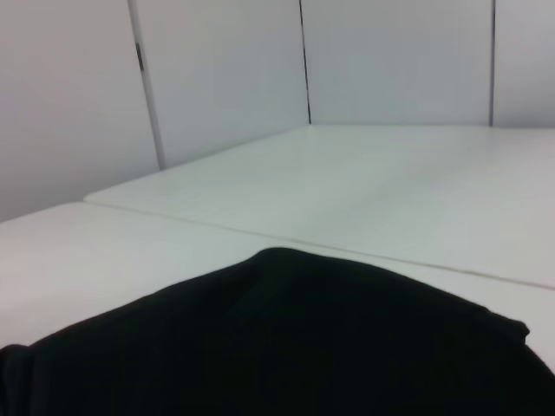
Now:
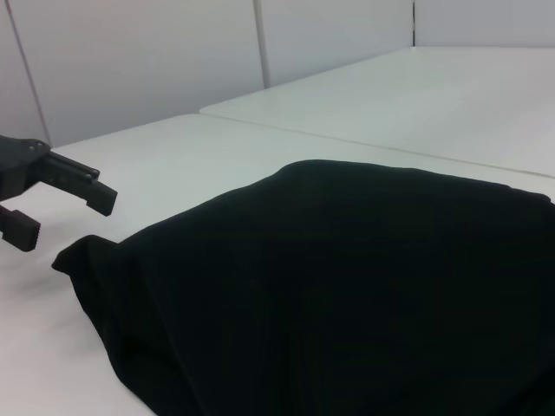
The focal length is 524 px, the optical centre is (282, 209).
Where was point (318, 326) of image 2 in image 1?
out of view
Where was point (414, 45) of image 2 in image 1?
[310, 123]
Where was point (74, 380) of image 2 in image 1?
out of view
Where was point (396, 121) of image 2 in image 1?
[298, 207]
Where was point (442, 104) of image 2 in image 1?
[342, 186]
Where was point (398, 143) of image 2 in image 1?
[301, 233]
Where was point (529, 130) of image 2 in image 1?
[430, 214]
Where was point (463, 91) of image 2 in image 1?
[361, 171]
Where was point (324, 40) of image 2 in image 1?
[221, 119]
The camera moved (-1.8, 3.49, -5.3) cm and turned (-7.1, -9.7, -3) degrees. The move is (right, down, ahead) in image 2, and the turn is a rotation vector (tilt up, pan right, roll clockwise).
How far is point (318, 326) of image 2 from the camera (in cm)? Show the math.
Same point in image 1: out of view, so can't triangulate
Depth ≈ 29.0 cm
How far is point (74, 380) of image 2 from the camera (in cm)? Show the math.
Same point in image 1: out of view, so can't triangulate
Depth ≈ 27.8 cm
